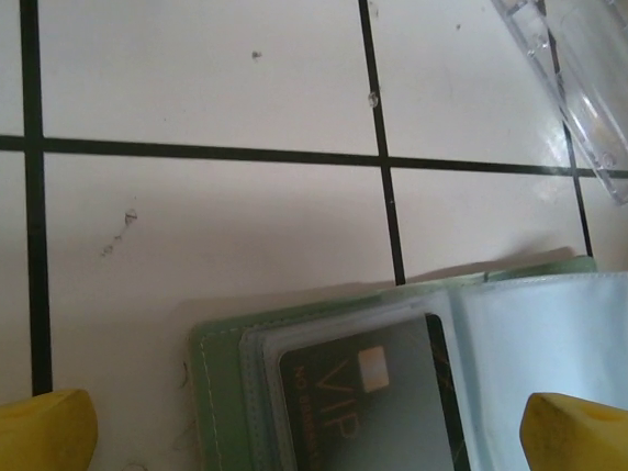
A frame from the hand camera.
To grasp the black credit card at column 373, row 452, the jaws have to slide right.
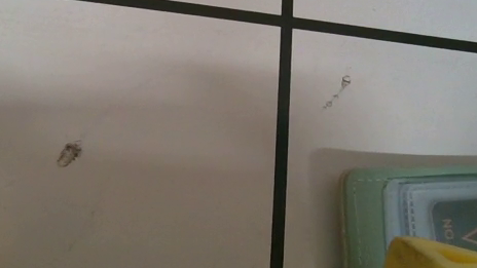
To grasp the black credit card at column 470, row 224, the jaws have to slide right.
